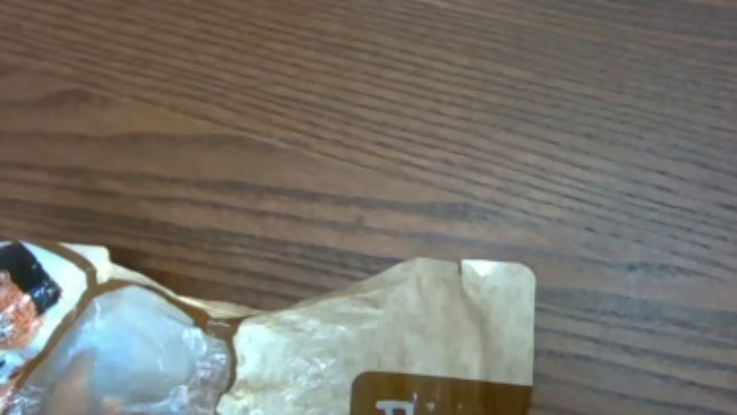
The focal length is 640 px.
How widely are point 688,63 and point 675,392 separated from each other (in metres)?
0.118

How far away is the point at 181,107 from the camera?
279mm

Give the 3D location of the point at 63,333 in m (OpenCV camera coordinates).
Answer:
(-0.119, 0.049, 0.247)

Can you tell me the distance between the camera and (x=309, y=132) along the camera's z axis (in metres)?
0.263

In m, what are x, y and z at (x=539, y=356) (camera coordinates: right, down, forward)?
(0.062, 0.054, 0.226)

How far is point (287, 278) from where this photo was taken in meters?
0.253

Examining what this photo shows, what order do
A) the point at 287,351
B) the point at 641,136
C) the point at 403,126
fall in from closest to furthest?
the point at 287,351 < the point at 641,136 < the point at 403,126

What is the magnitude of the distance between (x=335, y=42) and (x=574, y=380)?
162 millimetres

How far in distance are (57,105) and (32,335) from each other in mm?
107

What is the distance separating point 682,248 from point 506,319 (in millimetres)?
66

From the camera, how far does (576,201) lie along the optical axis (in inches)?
9.20

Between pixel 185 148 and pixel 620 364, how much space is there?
19.2 centimetres

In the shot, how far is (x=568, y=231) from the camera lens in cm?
23.2

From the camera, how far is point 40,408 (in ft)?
0.771

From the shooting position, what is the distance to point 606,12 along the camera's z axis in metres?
0.244

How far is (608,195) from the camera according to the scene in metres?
0.231

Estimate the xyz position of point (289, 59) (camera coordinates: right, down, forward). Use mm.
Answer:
(-33, -61, 271)

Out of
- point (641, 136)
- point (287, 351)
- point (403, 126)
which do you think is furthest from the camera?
point (403, 126)

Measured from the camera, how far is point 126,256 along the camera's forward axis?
0.272m

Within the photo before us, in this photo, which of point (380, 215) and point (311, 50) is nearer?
point (380, 215)

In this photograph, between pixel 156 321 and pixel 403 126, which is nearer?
pixel 156 321

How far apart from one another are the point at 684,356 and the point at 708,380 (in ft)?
0.035

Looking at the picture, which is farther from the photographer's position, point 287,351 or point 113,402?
point 113,402
